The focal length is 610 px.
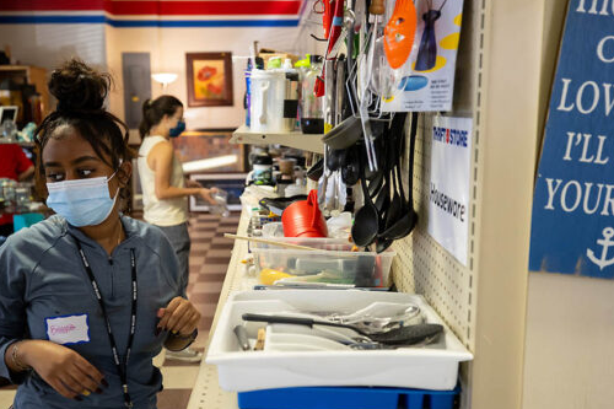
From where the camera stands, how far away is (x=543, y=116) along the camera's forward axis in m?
1.08

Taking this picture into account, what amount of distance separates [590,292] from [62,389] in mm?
1111

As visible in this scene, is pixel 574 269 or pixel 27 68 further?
pixel 27 68

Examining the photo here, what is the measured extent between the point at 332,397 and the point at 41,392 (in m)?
0.76

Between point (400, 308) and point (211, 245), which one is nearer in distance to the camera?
point (400, 308)

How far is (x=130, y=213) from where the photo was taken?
197 cm

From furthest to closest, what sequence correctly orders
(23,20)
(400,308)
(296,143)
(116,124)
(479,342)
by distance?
(23,20), (296,143), (116,124), (400,308), (479,342)

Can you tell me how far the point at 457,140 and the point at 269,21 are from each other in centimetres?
935

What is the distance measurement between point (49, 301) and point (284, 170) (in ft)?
9.25

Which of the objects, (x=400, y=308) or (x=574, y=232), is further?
(x=400, y=308)

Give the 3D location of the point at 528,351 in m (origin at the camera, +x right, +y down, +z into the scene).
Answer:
(0.41, 0.27, 1.13)

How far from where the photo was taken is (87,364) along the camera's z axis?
1344 mm

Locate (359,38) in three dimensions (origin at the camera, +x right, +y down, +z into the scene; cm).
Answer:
(13, -43, 158)

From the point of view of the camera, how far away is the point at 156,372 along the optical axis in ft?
5.25

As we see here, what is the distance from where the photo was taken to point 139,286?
150 centimetres

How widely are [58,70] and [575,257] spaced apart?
1.23m

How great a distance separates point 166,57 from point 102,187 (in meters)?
8.90

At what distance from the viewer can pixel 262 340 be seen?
3.82ft

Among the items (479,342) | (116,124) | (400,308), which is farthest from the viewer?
(116,124)

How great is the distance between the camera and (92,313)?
4.69 feet

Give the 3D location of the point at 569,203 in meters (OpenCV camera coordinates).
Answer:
(0.46, 0.00, 1.08)

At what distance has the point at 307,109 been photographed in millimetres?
2709

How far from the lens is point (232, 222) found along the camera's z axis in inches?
331
